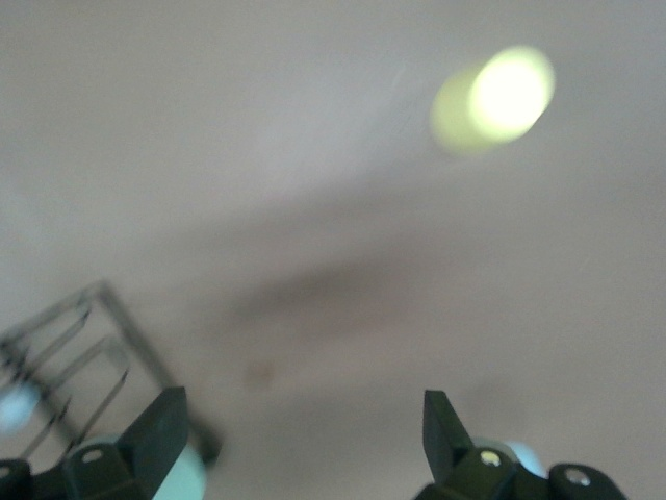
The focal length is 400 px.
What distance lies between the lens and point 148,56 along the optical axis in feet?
1.196

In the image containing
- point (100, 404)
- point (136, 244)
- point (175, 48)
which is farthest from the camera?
point (100, 404)

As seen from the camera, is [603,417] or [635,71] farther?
[603,417]

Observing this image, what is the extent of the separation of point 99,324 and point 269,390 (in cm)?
18.8

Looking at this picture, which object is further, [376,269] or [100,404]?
[100,404]

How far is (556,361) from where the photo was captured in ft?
1.377

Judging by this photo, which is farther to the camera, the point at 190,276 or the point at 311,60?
the point at 190,276

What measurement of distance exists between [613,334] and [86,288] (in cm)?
54.3

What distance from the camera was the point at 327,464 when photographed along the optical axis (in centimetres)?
44.3

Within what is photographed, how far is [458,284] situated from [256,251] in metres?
0.204

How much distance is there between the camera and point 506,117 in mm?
294

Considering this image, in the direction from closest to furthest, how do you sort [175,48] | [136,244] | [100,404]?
[175,48], [136,244], [100,404]

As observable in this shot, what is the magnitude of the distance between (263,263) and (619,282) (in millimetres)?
359

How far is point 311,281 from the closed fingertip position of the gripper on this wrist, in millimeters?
242

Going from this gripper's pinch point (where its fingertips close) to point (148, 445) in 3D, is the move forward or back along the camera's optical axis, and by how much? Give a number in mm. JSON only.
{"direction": "back", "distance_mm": 46}

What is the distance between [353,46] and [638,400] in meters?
0.468

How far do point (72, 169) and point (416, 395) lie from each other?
41.3 centimetres

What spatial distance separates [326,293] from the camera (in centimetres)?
40.6

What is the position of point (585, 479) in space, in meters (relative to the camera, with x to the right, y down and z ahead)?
(0.059, 0.054, 0.094)

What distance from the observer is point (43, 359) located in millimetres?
420

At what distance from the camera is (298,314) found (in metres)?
0.410

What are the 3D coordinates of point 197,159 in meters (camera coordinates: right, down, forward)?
(-0.132, -0.087, 0.382)

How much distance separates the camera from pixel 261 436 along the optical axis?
0.437 m

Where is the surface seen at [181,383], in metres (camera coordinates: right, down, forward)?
(-0.163, 0.140, 0.425)

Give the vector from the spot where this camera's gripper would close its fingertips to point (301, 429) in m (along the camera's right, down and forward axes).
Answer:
(-0.026, 0.133, 0.271)

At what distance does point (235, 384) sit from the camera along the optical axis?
1.395ft

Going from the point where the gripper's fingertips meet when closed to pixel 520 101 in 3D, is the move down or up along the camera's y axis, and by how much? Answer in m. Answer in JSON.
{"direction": "up", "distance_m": 0.169}
